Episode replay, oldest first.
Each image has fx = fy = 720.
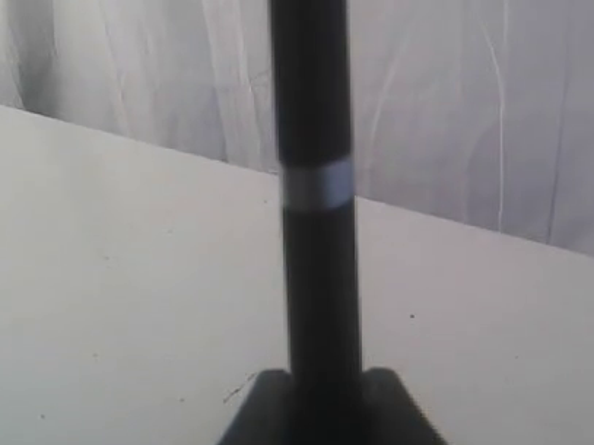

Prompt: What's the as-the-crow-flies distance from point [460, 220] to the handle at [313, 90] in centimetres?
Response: 67.9 cm

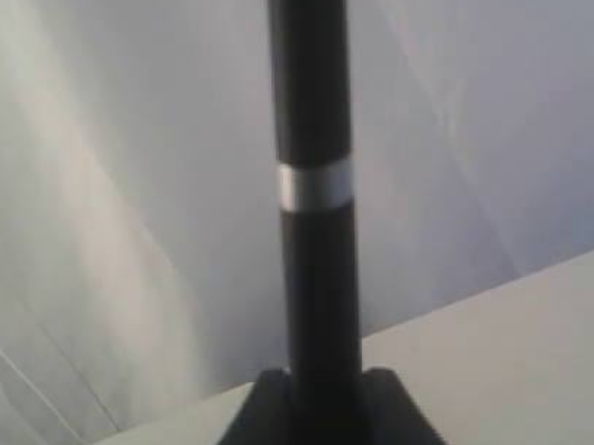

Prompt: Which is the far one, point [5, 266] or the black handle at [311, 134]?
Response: point [5, 266]

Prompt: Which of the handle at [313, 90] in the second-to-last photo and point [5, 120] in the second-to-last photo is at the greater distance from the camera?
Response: point [5, 120] in the second-to-last photo

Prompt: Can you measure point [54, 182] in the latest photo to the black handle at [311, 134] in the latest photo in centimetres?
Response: 54.5 cm

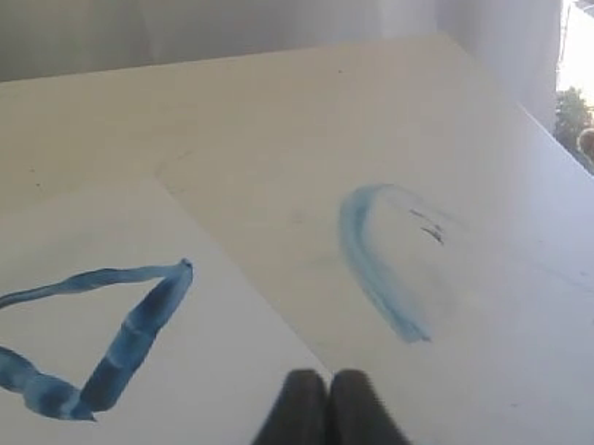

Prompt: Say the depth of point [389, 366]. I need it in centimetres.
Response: 34.9 cm

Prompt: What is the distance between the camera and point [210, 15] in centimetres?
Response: 76.9 cm

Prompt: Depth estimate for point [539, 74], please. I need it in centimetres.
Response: 82.1 cm

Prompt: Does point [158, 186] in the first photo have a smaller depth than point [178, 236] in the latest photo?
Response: no

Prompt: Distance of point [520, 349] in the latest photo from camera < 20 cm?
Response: no

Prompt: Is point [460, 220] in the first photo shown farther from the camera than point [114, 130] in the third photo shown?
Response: yes

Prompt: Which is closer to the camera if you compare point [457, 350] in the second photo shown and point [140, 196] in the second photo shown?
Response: point [457, 350] in the second photo shown

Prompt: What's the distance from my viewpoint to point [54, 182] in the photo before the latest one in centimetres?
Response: 59.5 cm

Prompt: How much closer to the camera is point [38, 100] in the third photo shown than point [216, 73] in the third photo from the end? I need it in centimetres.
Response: 26.8 cm

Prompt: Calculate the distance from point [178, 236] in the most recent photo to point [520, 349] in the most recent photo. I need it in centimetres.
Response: 22.0 cm

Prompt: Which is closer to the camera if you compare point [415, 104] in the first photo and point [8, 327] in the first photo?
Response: point [8, 327] in the first photo

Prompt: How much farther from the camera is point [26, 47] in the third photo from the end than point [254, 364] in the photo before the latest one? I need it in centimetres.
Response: 58.1 cm

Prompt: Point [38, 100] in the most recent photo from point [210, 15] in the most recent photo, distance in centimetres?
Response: 21.0 cm

